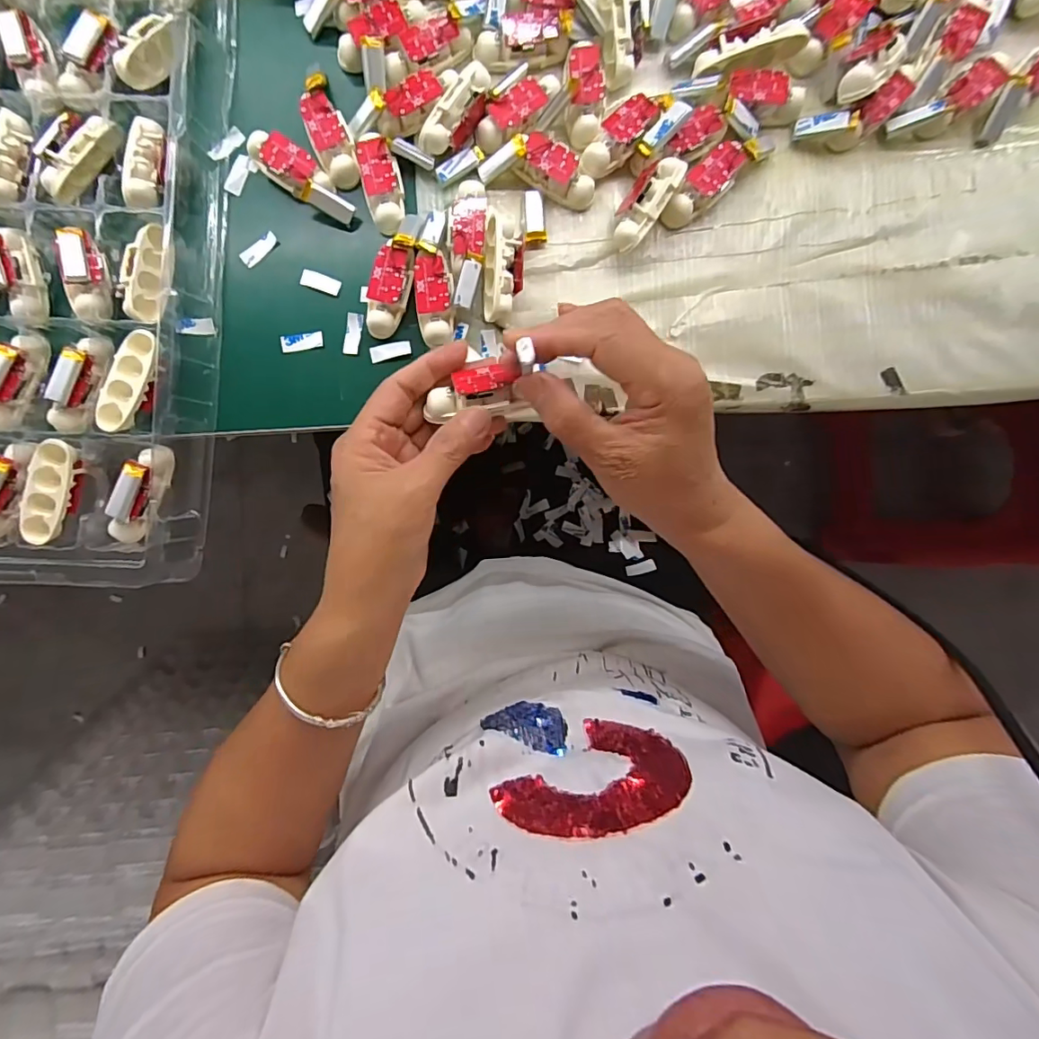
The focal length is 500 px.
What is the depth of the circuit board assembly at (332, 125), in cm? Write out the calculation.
Opposite edges: (306, 77), (352, 190)
Actual size ≈ 7.9 cm
Size in the image = √((352 − 306)² + (190 − 77)²) = 122 px
Distance from the camera = focal length × actual size ÷ size in the image = 500 × 7.9 ÷ 122 = 32.4 cm
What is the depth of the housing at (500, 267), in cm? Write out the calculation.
Opposite edges: (505, 215), (501, 327)
Actual size ≈ 7.2 cm
Size in the image = √((505 − 501)² + (327 − 215)²) = 112 px
Distance from the camera = focal length × actual size ÷ size in the image = 500 × 7.2 ÷ 112 = 32.1 cm
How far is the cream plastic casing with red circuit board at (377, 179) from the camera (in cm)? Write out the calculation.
Opposite edges: (369, 134), (395, 234)
Actual size ≈ 6.7 cm
Size in the image = √((395 − 369)² + (234 − 134)²) = 103 px
Distance from the camera = focal length × actual size ÷ size in the image = 500 × 6.7 ÷ 103 = 32.5 cm
